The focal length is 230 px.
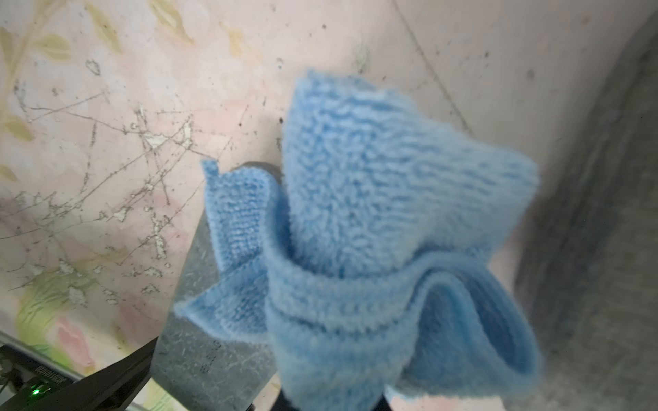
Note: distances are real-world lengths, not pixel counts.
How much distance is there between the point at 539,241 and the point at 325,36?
0.397ft

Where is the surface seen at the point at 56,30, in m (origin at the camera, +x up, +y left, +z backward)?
(0.093, 0.157, -0.134)

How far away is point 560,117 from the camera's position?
0.279 feet

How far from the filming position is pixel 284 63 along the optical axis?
0.10 metres

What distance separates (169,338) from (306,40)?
0.17m

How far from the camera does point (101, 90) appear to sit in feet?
0.45

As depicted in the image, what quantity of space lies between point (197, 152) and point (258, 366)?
0.386 ft

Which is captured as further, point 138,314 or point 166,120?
point 138,314

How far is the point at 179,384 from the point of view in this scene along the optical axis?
14.8cm

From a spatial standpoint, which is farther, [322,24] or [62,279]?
[62,279]

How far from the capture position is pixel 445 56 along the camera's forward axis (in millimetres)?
89

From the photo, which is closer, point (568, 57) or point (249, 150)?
point (568, 57)

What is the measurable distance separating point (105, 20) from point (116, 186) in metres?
0.09

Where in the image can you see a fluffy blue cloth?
(374,231)

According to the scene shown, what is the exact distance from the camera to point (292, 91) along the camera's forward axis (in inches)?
4.26

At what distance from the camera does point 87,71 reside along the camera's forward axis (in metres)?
0.14

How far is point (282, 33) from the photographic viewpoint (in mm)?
102

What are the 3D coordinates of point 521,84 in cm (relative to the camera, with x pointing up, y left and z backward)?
(4.1, -7.2, -8.5)
